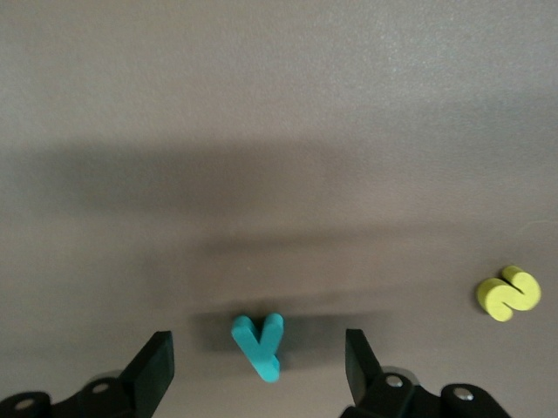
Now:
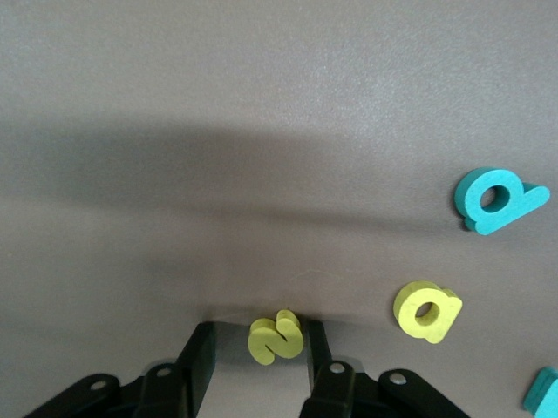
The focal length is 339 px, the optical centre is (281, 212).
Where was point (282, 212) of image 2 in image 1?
[506, 174]
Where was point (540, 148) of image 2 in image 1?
out of view
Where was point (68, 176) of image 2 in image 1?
[303, 182]
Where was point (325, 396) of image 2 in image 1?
on the gripper
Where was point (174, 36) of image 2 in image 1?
[396, 26]
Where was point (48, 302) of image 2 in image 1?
[289, 306]
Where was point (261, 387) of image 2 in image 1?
[493, 345]
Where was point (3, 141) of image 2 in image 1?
[241, 163]
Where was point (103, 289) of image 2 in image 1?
[340, 283]
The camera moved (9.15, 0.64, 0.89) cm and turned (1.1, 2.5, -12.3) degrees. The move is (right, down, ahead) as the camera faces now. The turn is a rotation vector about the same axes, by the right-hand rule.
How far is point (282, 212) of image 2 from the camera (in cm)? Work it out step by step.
Match in image 1: (506, 174)
Lens distortion: small
Without the rotation = (506, 174) rotated by (-1.1, -2.5, 12.3) degrees = (487, 227)
Shift in x = 487 - 282 = 205 px
Pixels from centre = 487 - 281 = 206 px
Depth = (focal length × move right - pixels from centre × move ahead) / shift = (339 × 9.15 - 206 × 0.89) / 205 = (3101.85 - 183.34) / 205 = 2918.51 / 205 = 14.2 cm
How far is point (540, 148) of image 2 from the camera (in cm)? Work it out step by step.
Match in image 1: out of view, so can't triangulate
Estimated depth ≈ 13.4 cm
